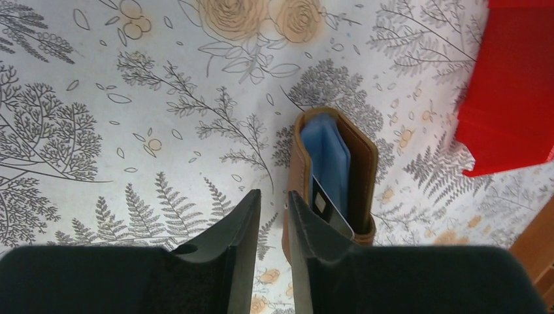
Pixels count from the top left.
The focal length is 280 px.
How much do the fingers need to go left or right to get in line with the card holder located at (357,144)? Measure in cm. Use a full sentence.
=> The sideways correction needed to align the end effector with the card holder located at (357,144) is 4.4 cm right.
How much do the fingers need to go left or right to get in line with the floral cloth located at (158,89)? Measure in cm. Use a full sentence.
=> The sideways correction needed to align the end effector with the floral cloth located at (158,89) is 6.5 cm left.
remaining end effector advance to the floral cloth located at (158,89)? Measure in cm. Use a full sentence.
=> The axial distance from the jaws to the floral cloth located at (158,89) is 4.8 cm.
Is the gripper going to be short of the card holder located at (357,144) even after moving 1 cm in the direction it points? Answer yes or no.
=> Yes
